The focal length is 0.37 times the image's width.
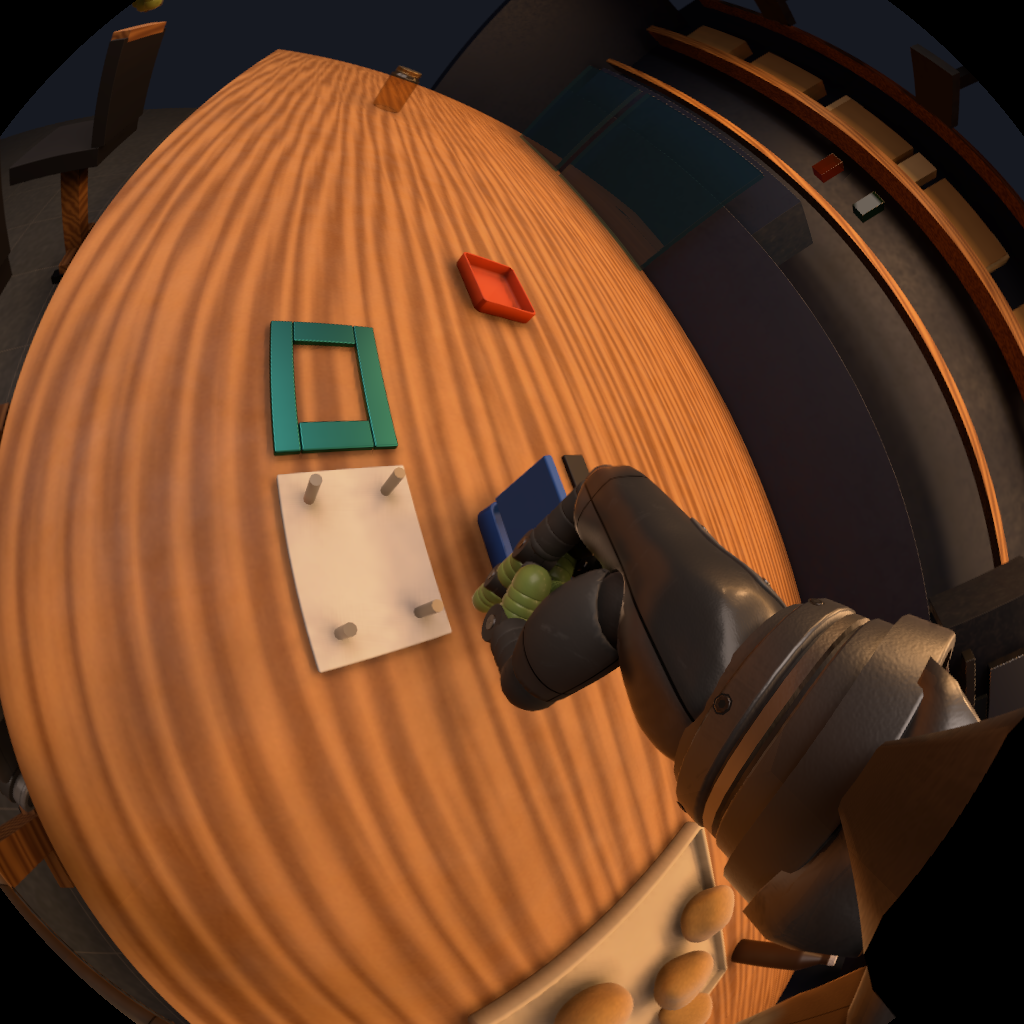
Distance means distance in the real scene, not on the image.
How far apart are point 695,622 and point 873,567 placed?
147.6 cm

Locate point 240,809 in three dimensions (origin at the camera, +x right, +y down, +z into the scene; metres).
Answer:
(-0.192, 0.210, 0.162)

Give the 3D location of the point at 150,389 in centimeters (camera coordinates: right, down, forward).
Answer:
(-31.7, -10.7, 21.6)

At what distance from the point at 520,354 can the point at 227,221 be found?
19.08 inches

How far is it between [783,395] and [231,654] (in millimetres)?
1565

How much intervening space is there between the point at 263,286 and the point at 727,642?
1.635 feet

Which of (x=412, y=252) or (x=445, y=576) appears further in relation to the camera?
(x=412, y=252)

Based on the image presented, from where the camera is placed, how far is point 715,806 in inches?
1.87

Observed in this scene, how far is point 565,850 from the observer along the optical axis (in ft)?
0.950

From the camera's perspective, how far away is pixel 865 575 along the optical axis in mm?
919

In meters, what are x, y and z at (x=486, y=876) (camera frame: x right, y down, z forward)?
(-0.023, 0.334, 0.237)

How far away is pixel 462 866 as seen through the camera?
232mm

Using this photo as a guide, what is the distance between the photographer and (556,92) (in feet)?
8.141

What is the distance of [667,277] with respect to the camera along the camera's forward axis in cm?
134.2

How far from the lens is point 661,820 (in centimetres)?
37.6

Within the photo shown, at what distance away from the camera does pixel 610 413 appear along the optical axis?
0.640m

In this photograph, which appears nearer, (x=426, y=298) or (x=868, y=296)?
(x=426, y=298)

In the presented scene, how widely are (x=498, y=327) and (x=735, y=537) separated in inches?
28.40

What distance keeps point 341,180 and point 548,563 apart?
77.0cm

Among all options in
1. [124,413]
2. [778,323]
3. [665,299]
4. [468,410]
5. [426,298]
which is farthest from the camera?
[665,299]

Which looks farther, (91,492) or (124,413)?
(124,413)

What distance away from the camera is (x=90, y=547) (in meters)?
0.157

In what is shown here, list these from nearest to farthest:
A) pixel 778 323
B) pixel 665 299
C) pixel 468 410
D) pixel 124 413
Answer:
pixel 124 413, pixel 468 410, pixel 778 323, pixel 665 299
